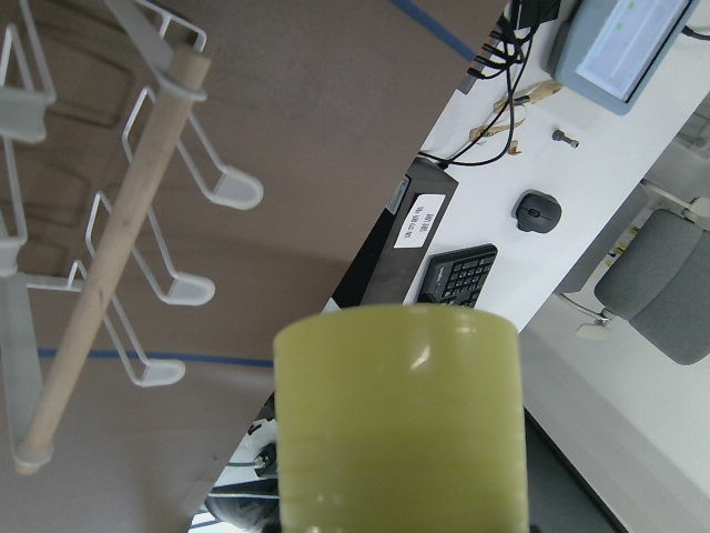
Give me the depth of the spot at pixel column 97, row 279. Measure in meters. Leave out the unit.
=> 0.230
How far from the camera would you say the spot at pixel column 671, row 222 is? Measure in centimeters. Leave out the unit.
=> 180.9
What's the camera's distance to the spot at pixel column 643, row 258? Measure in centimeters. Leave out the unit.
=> 186.3
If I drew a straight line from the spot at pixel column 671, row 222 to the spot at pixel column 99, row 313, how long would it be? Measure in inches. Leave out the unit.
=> 78.9
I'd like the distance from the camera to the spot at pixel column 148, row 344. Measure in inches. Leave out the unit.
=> 19.6
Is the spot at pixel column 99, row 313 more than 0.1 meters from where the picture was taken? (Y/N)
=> Y.
